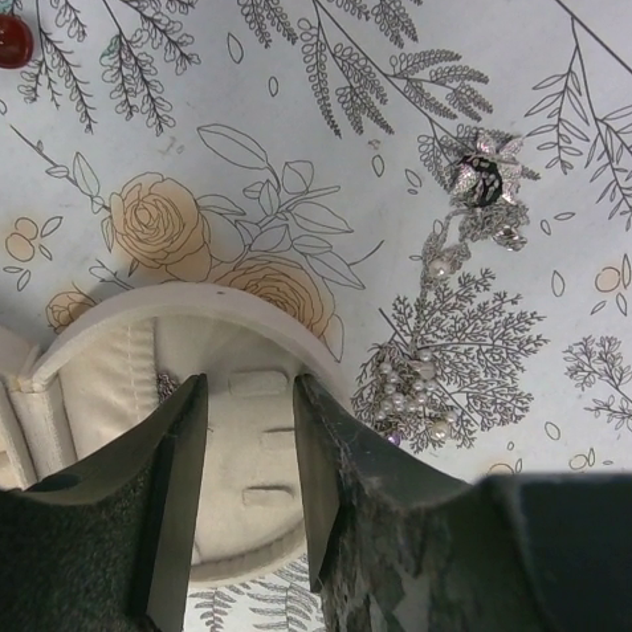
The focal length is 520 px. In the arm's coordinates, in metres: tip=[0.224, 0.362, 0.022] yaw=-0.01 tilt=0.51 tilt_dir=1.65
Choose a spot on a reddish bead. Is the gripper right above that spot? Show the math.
Reddish bead: pixel (0, 39)
Spot straight below the gripper: (252, 376)
Gap right in the picture ~ -0.061 m
Gap up in the picture ~ 0.090 m
Picture right, in the arm's axes = (cos(yaw), sin(yaw)) = (cos(-0.01), sin(-0.01)) = (1.000, -0.010)
Picture up, in the arm's axes = (-sin(yaw), cos(yaw)) = (0.010, 1.000)
Move = gap right * picture right + gap up * picture up = -0.061 * (1.000, -0.010) + 0.090 * (0.010, 1.000) = (-0.060, 0.091) m
Goal = tip + move = (0.224, 0.362) + (-0.060, 0.091) = (0.164, 0.453) m
Distance to move = sqrt((-0.060)**2 + 0.091**2) = 0.109 m
Lined up (within 0.02 m)? 0.109 >= 0.02, so no
